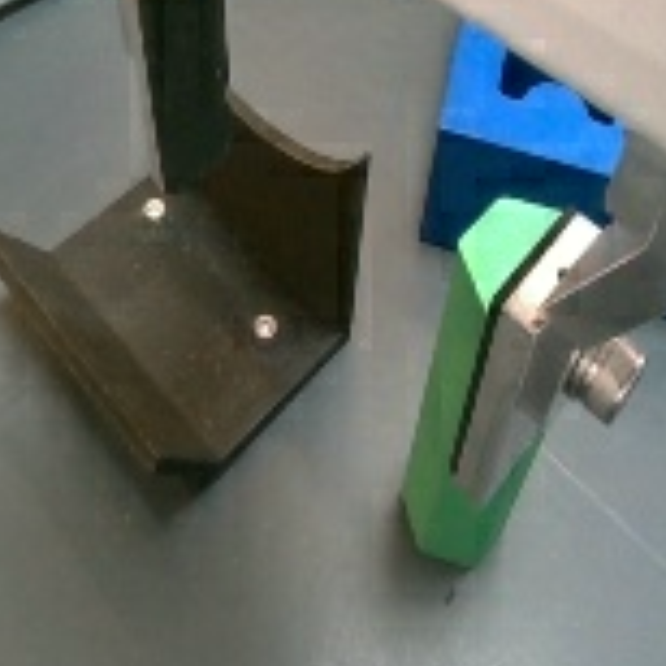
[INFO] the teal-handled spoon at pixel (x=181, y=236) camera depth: Not in frame.
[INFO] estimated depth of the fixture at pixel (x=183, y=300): 29 cm.
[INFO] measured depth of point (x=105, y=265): 30 cm.
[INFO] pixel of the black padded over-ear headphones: Black padded over-ear headphones not found.
